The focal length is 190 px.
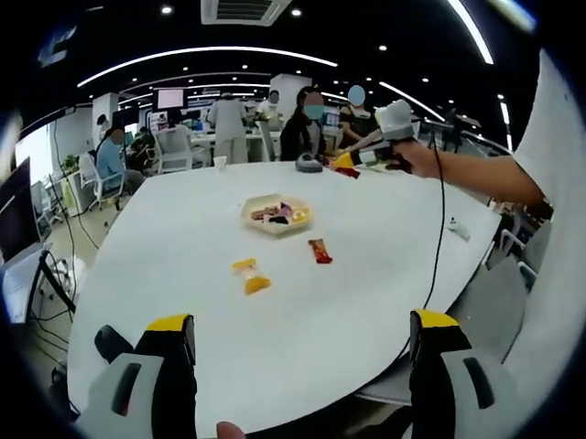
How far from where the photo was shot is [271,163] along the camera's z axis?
45.44 inches

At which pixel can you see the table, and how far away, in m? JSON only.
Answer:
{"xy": [366, 303], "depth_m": 0.327}

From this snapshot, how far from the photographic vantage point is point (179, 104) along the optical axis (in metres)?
1.956

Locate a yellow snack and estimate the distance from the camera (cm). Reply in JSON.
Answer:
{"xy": [250, 275], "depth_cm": 34.5}

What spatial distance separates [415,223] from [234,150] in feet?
7.600

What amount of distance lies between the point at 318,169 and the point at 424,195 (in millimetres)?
646

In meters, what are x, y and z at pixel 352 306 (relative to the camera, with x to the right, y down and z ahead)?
(0.098, 0.150, 0.320)

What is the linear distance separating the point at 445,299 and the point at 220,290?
481 millimetres

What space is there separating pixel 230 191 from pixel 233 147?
187.2 centimetres

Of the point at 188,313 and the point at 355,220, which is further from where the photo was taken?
the point at 355,220

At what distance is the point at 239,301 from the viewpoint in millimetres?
311

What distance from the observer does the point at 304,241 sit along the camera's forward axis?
1.580 ft

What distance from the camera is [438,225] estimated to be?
0.637 metres

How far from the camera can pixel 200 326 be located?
0.253 metres

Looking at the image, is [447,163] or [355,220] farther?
[355,220]

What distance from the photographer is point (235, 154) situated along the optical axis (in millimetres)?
2344

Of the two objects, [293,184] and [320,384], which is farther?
[293,184]

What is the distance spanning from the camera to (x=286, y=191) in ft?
2.487

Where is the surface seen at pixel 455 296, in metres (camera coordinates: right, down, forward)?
(0.374, 0.173, 0.326)
